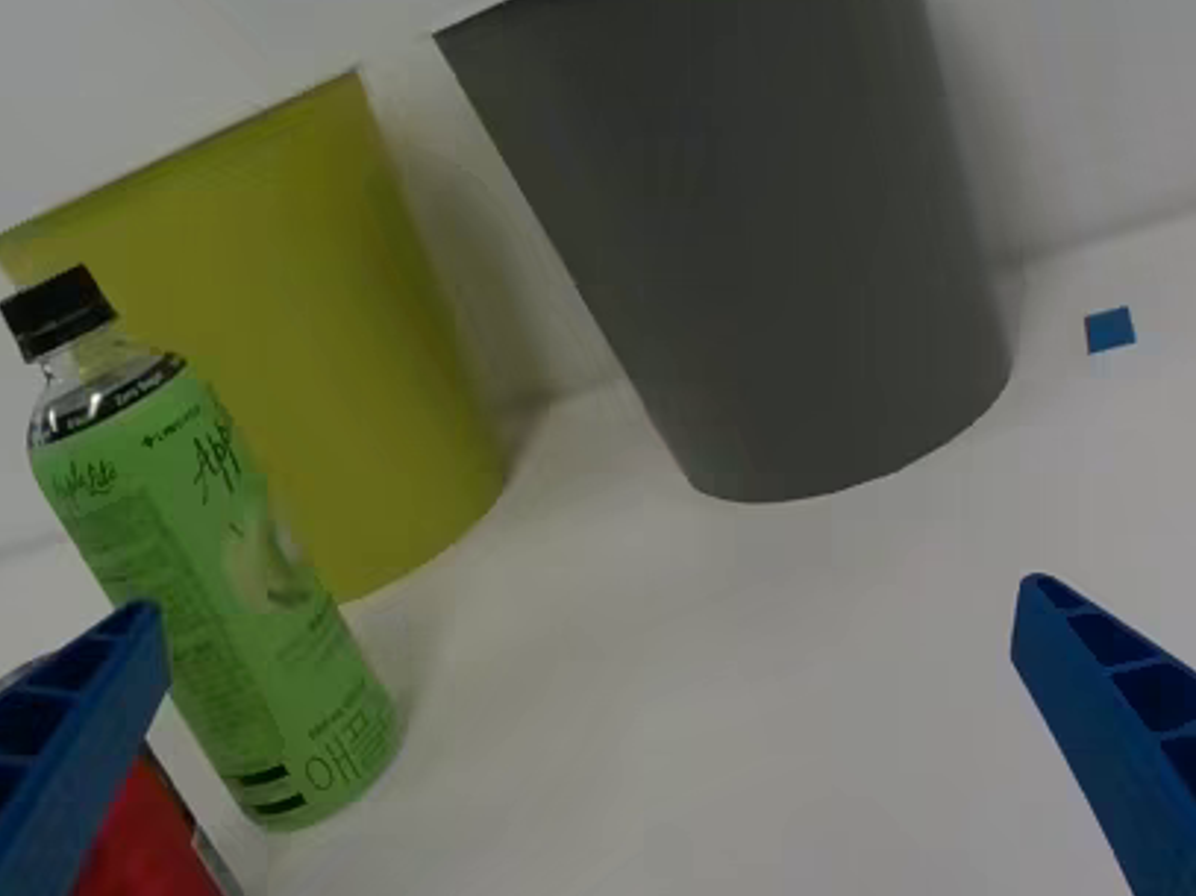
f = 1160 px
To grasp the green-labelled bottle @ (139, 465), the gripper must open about six centimetres.
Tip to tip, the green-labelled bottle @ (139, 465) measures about twenty centimetres.
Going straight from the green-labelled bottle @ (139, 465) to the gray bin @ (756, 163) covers twenty-three centimetres.
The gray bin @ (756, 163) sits forty-one centimetres from the camera.
